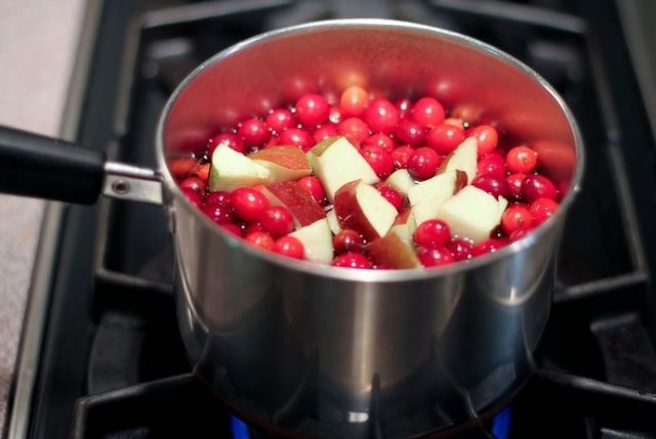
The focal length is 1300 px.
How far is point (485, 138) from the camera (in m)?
0.583
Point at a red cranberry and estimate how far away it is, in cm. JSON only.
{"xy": [352, 261], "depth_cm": 49.9}
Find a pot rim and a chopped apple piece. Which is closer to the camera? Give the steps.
Pot rim: pixel (376, 273), depth ≈ 44.1 cm
Chopped apple piece: pixel (473, 213), depth ≈ 52.7 cm
Compare the depths: 44.1 < 52.7
Closer to the camera: pot rim
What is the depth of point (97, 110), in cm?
68.9
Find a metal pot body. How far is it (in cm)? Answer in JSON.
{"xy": [363, 314], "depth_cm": 45.5}
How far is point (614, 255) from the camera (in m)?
0.631
